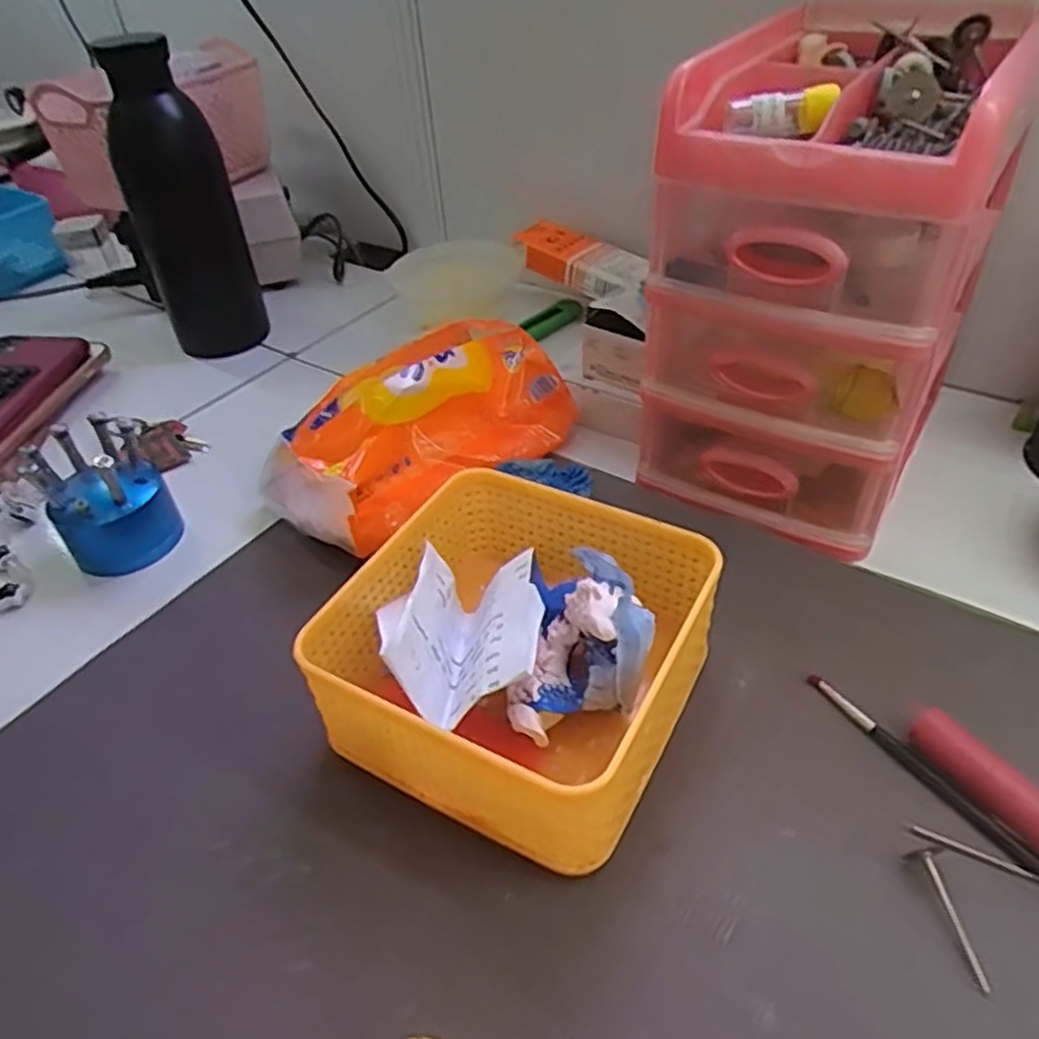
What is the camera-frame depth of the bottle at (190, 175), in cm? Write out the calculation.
Edge pixels: (125, 34), (231, 355)
Actual span across the line of sight ≈ 24.4 cm
Apparent span = √((231 − 125)² + (355 − 34)²) = 338 px
Focal length ≈ 770 px
Depth = focal length × actual span / apparent span = 770 × 24.4 / 338 = 55.6 cm
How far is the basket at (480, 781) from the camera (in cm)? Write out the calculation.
Edge pixels: (308, 620), (647, 787)
Actual span across the line of sight ≈ 15.6 cm
Apparent span = √((647 − 308)² + (787 − 620)²) = 378 px
Depth = focal length × actual span / apparent span = 770 × 15.6 / 378 = 31.8 cm
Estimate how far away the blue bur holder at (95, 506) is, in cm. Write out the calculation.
Edge pixels: (61, 426), (143, 569)
Actual span across the line of sight ≈ 8.9 cm
Apparent span = √((143 − 61)² + (569 − 426)²) = 165 px
Depth = focal length × actual span / apparent span = 770 × 8.9 / 165 = 41.5 cm
